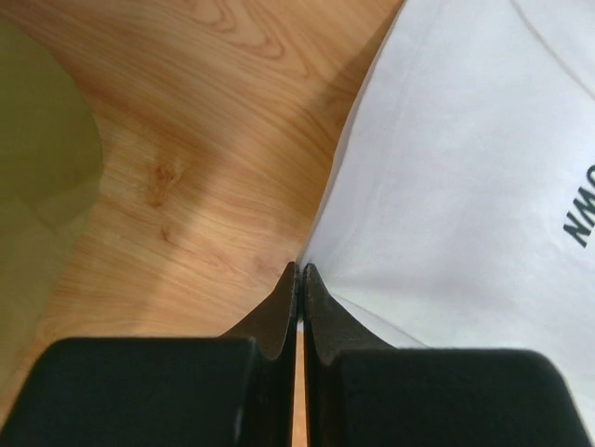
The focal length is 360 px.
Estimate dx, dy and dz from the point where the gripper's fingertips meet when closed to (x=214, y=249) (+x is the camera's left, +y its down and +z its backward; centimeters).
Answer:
(5.5, -0.6, -7.9)

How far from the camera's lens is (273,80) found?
0.21 metres

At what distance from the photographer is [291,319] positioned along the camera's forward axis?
0.09 meters

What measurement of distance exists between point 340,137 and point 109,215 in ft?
0.48

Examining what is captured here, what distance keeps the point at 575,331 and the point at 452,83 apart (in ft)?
0.70

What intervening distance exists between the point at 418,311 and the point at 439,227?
5.8cm

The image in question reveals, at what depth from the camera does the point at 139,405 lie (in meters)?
0.03

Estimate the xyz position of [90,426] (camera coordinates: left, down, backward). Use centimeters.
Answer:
(1.7, 1.6, -2.9)

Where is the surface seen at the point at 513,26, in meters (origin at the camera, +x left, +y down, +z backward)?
(-0.128, -0.122, -0.219)

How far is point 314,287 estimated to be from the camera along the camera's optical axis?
0.12 metres

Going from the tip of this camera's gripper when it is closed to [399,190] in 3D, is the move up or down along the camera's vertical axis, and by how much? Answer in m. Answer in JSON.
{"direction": "up", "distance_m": 0.043}

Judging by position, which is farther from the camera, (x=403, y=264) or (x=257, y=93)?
(x=403, y=264)

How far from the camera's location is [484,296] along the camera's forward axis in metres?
0.26

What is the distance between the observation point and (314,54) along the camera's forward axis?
208mm

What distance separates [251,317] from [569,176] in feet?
0.85

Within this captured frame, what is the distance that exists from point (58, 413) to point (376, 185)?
0.21 m

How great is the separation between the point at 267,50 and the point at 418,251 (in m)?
0.15

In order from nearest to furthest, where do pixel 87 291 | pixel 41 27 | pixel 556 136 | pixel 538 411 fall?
pixel 538 411, pixel 41 27, pixel 87 291, pixel 556 136

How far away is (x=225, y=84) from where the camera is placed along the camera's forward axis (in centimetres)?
20.4

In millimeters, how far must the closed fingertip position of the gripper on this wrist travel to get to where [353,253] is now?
78

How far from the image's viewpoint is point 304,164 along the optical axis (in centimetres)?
22.4

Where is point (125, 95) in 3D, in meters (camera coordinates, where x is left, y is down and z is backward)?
(0.097, -0.071, -0.196)

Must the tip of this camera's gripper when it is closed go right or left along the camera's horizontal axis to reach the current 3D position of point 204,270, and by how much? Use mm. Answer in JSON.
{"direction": "left", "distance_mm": 62}

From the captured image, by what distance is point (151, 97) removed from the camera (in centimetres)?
19.8

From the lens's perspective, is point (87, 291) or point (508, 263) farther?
point (508, 263)

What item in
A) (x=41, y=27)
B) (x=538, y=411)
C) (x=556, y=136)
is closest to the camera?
(x=538, y=411)

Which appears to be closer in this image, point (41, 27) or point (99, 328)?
point (41, 27)
